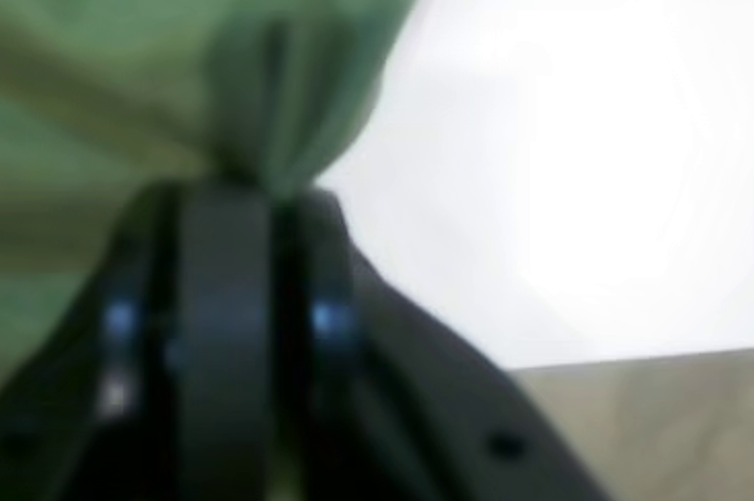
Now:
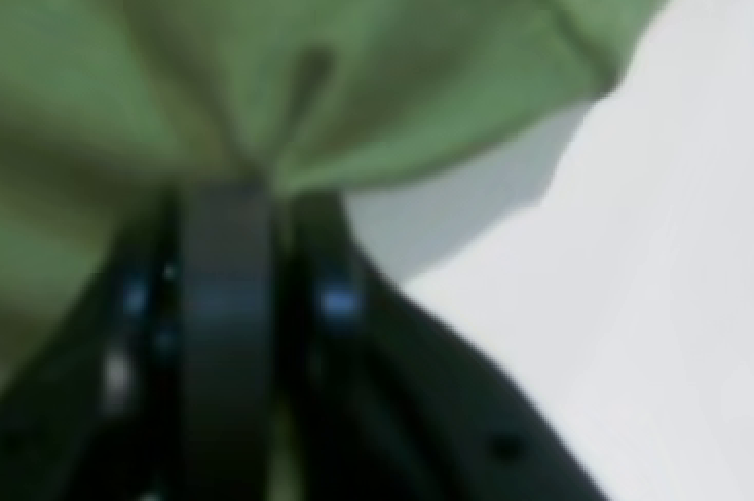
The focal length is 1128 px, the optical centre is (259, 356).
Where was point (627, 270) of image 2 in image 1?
out of view
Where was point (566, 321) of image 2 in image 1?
out of view
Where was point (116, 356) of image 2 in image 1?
on the gripper
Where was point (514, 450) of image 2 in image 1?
on the gripper
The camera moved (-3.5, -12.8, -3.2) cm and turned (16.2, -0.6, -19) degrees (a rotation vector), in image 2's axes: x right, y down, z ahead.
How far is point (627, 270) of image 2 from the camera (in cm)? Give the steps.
Same point in image 1: out of view, so can't triangulate
Estimated depth ≈ 18.7 cm
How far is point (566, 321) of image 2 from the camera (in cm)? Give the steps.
Same point in image 1: out of view, so can't triangulate
Estimated depth ≈ 19.0 cm
